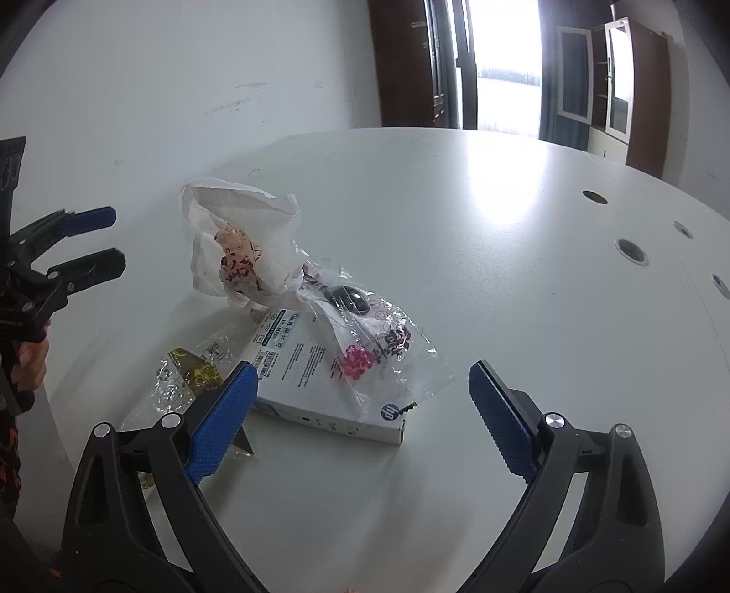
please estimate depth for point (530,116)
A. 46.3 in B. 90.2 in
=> B
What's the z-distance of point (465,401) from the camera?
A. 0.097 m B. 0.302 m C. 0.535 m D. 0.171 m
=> D
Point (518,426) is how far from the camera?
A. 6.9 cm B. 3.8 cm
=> A
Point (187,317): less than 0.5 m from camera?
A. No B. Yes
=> B
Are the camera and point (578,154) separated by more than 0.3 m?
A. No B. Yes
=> B
